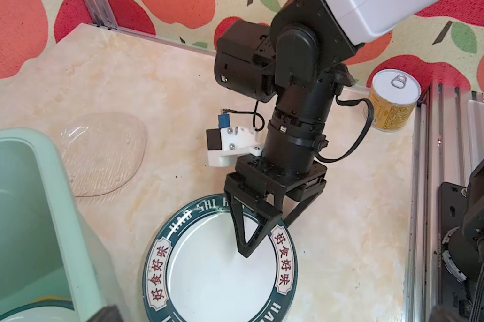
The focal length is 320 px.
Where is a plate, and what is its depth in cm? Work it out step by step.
Position in the image: (218, 298)
Edges: (149, 248), (285, 315)
Apparent size = sqrt((285 - 149)^2 + (315 - 248)^2) = 152 px
Physical size: about 18.0 cm
Distance = focal length * physical size / apparent size = 320 * 18.0 / 152 = 37.9 cm
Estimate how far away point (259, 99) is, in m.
0.321
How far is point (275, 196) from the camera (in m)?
0.304
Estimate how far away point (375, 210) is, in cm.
43.6
